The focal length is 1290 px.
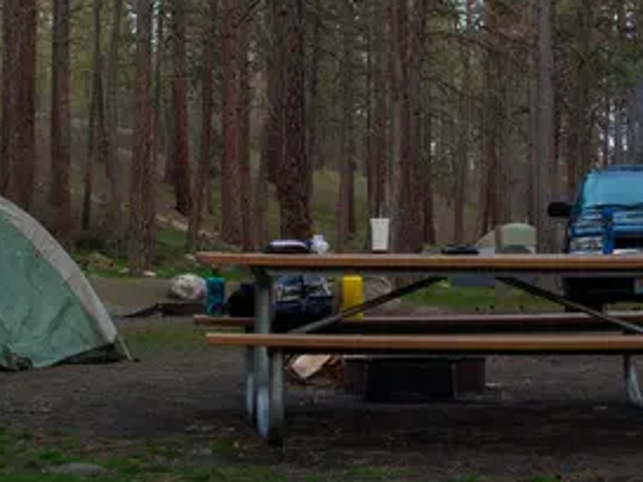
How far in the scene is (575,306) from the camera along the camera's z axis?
7294mm

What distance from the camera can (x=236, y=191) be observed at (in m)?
32.1

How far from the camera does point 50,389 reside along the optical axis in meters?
9.26

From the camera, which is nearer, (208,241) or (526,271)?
(526,271)

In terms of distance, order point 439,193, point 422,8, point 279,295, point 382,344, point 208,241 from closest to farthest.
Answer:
point 382,344 < point 279,295 < point 422,8 < point 208,241 < point 439,193

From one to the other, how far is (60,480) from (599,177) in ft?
39.0

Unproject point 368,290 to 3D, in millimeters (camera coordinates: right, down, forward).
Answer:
(566, 591, 15492)

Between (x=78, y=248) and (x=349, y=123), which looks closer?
(x=78, y=248)

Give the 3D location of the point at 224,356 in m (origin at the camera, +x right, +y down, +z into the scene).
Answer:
(-0.89, 1.06, 11.95)

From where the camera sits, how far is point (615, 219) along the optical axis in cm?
1552

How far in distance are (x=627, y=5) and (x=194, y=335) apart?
74.6 feet

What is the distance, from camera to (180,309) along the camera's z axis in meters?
17.1

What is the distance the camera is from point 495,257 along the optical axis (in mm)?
6256

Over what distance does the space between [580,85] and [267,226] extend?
1337 centimetres

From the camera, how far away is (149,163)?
23.6 meters

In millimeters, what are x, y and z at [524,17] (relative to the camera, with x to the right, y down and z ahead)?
(5379, -5940, 34026)

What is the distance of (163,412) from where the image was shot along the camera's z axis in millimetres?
8043

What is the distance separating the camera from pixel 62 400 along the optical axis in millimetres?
8588

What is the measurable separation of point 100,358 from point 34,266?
98 centimetres

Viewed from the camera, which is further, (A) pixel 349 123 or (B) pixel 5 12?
(A) pixel 349 123

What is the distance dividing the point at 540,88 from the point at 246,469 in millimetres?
16940

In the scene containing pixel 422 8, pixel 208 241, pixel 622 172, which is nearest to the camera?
pixel 622 172

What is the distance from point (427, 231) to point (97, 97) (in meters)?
11.6
